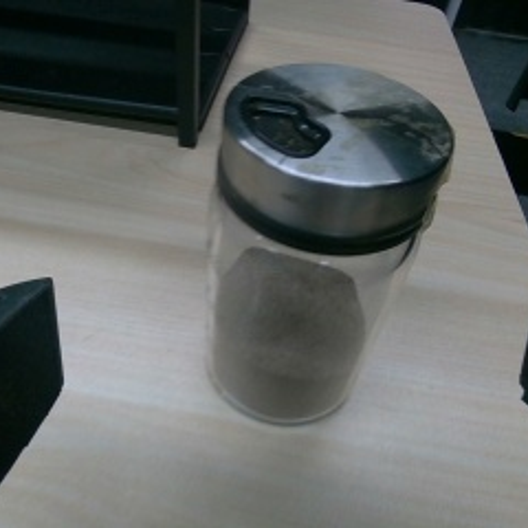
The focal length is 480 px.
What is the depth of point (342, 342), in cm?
18.0
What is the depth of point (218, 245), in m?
0.17
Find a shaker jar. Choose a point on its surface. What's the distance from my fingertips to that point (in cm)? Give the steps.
Where the fingertips would meet: at (283, 291), depth ≈ 11.2 cm
Shaker jar: at (335, 155), depth ≈ 14.1 cm
Forward = object depth - fingertip depth = 14.1 - 11.2 = 2.9 cm
Right of the fingertips ≈ 1.8 cm
Down from the fingertips ≈ -3.9 cm
Total distance = √(forward² + right² + down²) = √(2.9² + 1.8² + (-3.9)²) = 5.2 cm
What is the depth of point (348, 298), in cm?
16.3
